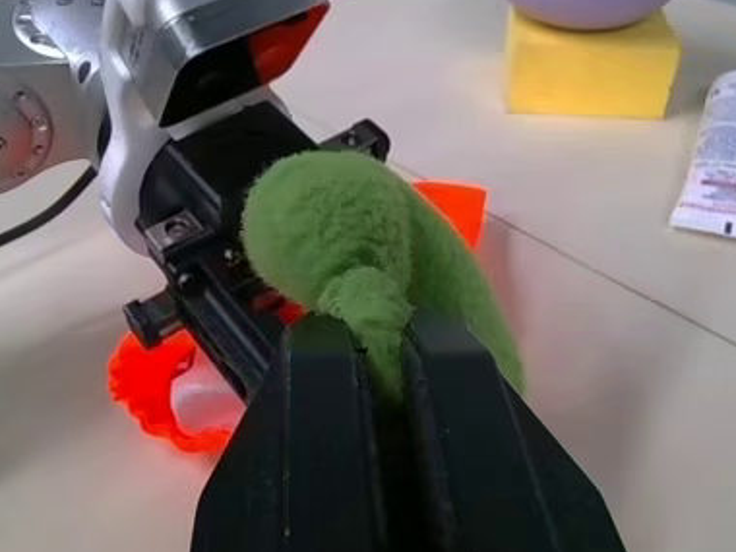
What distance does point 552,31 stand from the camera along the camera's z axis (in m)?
0.495

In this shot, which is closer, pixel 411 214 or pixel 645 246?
pixel 411 214

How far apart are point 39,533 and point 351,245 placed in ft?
0.749

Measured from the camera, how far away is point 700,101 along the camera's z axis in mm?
530

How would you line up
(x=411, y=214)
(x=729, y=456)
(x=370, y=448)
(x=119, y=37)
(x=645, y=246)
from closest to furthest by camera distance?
(x=370, y=448) → (x=411, y=214) → (x=119, y=37) → (x=729, y=456) → (x=645, y=246)

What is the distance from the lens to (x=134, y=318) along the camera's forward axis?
8.10 inches

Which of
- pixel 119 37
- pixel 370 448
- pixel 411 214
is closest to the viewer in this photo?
pixel 370 448

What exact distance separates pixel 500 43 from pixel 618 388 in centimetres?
35.6

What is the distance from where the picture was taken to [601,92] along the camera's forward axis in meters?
0.504

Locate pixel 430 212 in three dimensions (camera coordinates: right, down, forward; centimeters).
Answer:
(0.9, -0.9, 11.3)

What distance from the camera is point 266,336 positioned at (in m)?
0.183

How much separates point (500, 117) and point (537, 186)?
0.283 feet

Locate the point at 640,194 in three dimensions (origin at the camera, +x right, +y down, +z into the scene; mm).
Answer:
(152, -46, 443)

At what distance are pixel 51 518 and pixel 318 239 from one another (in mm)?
227

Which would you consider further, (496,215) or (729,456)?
(496,215)

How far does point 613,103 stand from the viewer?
508 millimetres

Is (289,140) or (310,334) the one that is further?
(289,140)

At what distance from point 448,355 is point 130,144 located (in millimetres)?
149

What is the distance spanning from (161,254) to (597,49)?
38.2cm

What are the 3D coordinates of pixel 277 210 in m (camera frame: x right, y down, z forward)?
(-0.012, -0.009, 0.100)

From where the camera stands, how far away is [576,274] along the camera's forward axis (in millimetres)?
387

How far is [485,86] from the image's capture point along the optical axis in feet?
1.799

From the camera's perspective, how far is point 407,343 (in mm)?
85
